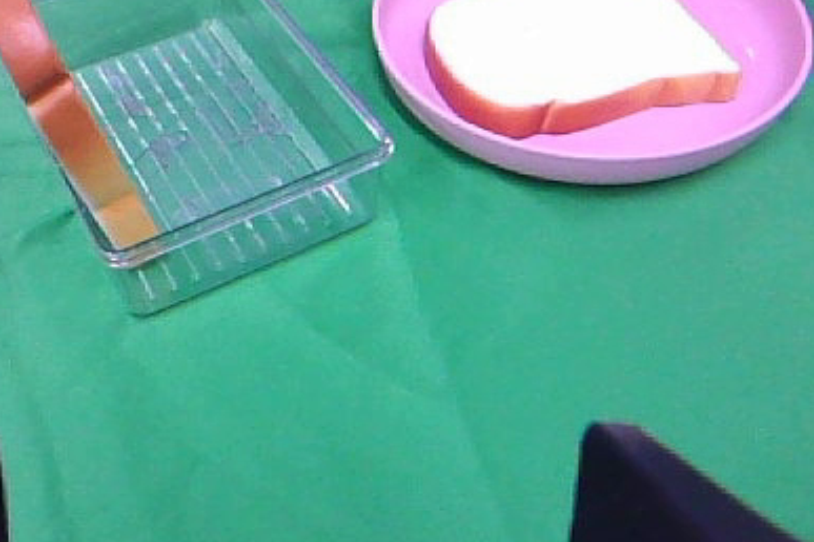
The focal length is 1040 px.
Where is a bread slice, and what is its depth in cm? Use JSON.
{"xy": [575, 45], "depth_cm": 51.0}
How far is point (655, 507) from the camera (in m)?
0.098
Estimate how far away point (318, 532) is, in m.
0.377
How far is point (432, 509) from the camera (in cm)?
38.1
